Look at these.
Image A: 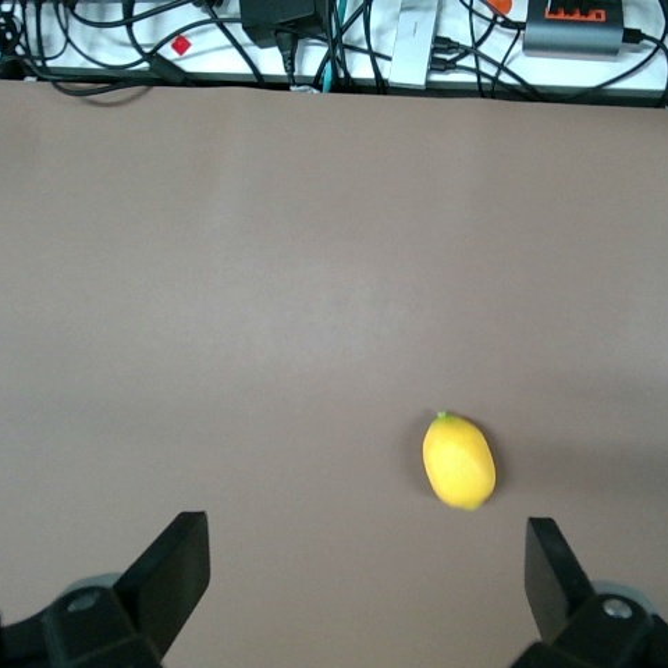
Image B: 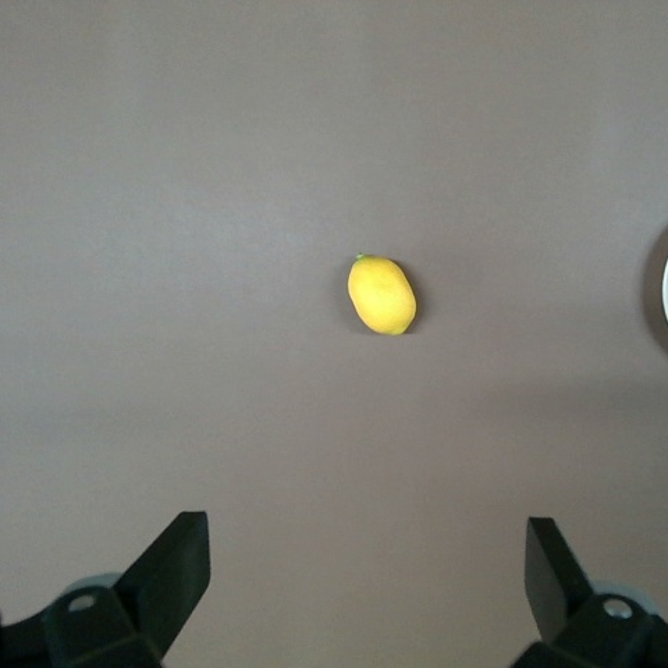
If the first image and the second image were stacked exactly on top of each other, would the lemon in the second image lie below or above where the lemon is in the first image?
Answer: above
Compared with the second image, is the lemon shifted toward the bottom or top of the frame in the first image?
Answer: bottom
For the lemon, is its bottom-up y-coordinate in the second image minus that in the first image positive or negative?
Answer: positive
